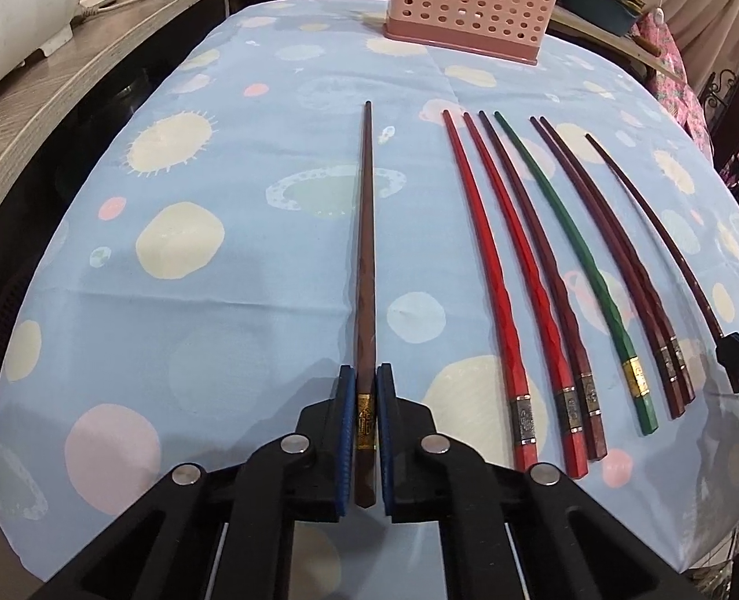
Q: How far does the spot at pixel (399, 422) lie from the point of view of this shot in inches? Number only.
A: 3.4
Q: distance camera the spot at pixel (478, 363)
In inches, please. Number only.
A: 5.5
Q: Camera distance of the spot at pixel (570, 221) in inches? Number only.
A: 7.1
